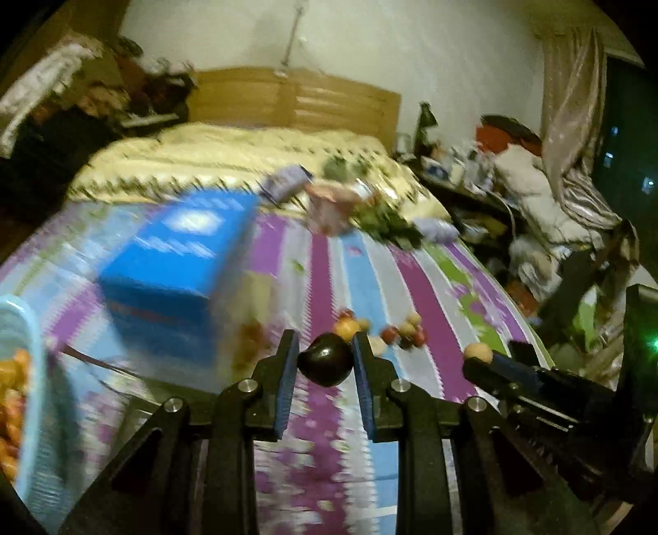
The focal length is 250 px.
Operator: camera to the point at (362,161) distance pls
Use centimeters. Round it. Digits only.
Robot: 84
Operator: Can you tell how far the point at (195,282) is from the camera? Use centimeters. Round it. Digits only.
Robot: 12
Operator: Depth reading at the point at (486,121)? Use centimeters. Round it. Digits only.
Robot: 140
